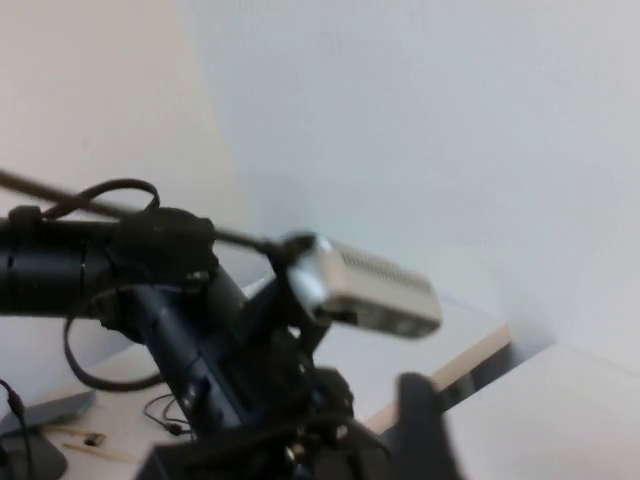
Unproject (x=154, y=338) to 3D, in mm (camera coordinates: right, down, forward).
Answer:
(-79, 41, 295)

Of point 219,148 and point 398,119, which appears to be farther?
point 219,148

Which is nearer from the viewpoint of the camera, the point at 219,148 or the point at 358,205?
the point at 358,205

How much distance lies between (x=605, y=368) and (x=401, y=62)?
18.54 inches

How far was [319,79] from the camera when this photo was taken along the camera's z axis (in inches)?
38.90

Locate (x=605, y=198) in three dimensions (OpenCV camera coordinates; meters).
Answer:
(0.314, -0.060, 0.668)

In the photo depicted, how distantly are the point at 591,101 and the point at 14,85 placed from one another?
98.1cm

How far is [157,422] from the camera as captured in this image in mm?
966

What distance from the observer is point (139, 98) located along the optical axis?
1.246 metres

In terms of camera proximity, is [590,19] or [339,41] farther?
[339,41]

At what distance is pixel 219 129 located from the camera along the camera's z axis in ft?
4.453

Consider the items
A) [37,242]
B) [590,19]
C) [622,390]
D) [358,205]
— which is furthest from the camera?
[358,205]

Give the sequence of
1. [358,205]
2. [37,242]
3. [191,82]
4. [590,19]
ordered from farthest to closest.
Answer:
[191,82] > [358,205] > [590,19] > [37,242]

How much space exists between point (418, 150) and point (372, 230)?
0.221 metres

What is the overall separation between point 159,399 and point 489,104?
2.297ft

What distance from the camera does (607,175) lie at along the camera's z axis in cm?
65.5

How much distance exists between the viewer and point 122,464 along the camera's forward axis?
89.7 centimetres

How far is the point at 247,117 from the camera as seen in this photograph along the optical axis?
1.235 meters

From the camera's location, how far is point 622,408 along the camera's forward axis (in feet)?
2.250

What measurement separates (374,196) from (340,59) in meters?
0.227

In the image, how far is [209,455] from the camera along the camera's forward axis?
226 mm

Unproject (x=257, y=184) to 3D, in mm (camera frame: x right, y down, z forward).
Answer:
(-135, -153, 1348)

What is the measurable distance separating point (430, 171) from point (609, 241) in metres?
0.270
